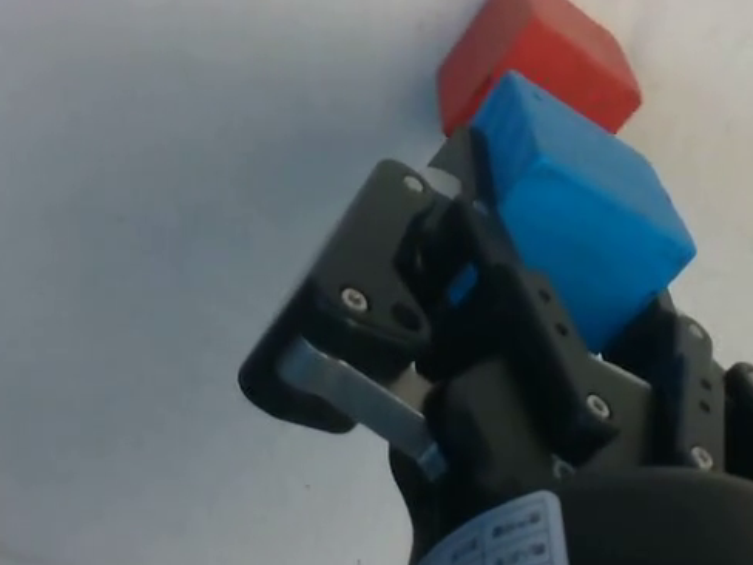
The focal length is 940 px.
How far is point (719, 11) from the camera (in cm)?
34.6
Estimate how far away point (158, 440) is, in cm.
47.4
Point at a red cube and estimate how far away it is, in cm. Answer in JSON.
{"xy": [540, 56], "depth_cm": 30.1}
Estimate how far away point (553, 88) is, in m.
0.308
